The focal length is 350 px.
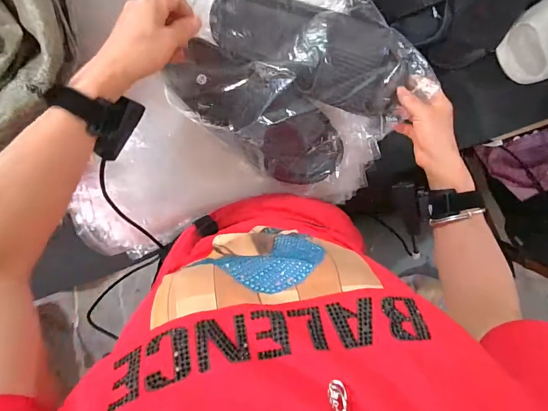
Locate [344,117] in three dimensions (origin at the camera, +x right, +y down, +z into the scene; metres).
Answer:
(0.104, -0.129, 0.501)

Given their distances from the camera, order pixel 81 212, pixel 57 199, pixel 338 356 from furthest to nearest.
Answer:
pixel 81 212
pixel 57 199
pixel 338 356

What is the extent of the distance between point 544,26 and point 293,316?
0.595 metres

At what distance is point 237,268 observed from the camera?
8.84 inches

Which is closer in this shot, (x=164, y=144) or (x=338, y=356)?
(x=338, y=356)

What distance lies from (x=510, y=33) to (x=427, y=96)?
22.2 cm

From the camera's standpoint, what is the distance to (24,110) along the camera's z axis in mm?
345

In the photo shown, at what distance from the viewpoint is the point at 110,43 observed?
1.043 ft

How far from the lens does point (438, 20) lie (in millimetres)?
472

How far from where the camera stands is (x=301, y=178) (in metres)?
0.468

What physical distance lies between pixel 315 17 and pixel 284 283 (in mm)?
349

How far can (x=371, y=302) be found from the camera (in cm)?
20.5

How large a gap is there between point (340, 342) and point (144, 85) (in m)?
0.414

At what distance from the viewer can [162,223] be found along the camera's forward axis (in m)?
0.505

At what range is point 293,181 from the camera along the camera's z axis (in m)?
0.473

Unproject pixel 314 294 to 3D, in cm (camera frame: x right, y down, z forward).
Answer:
(2.5, 5.4, 21.1)

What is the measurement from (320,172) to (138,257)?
1.009 ft

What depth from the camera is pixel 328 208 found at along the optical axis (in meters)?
0.492

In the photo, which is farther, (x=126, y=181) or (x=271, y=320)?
(x=126, y=181)

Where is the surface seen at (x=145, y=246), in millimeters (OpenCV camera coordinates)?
(-199, 62, 545)

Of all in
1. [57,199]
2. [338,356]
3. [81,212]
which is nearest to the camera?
[338,356]

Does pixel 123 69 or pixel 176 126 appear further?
pixel 176 126

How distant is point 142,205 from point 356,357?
38.8cm
